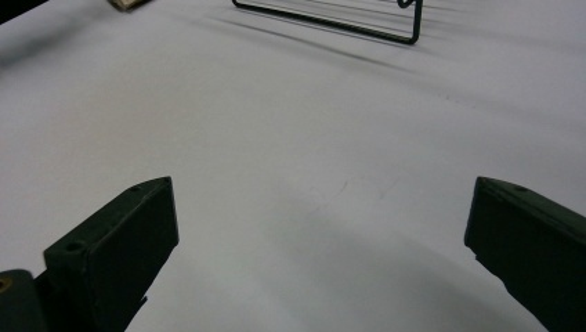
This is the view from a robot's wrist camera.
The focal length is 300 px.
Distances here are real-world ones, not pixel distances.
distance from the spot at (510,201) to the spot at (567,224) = 1.2 centimeters
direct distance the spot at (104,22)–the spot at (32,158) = 22.7 centimeters
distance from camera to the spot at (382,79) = 19.5 centimeters
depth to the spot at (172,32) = 31.2 centimeters
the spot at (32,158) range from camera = 23.2 centimeters
